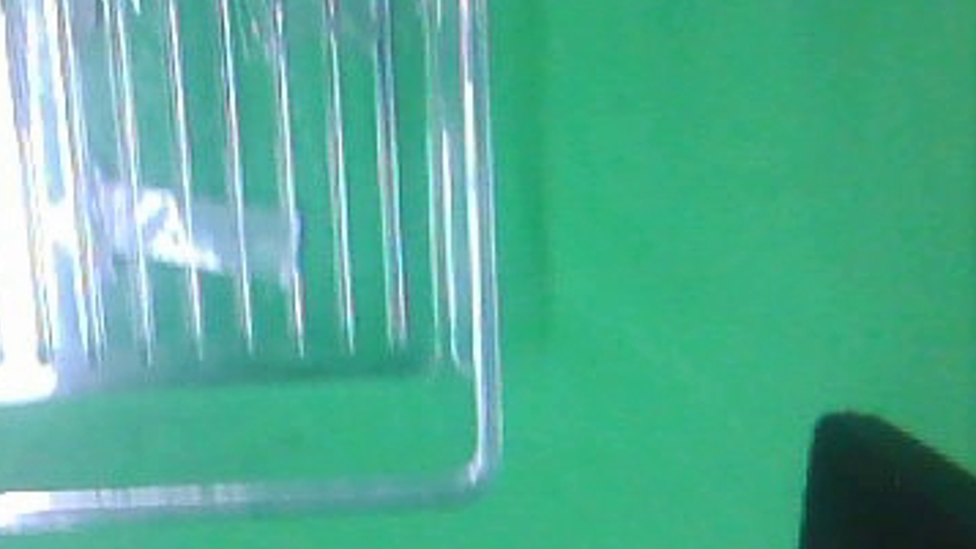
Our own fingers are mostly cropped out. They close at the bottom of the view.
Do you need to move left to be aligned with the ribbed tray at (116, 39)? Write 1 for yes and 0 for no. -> 1
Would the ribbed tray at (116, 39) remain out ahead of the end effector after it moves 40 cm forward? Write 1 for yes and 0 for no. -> 0
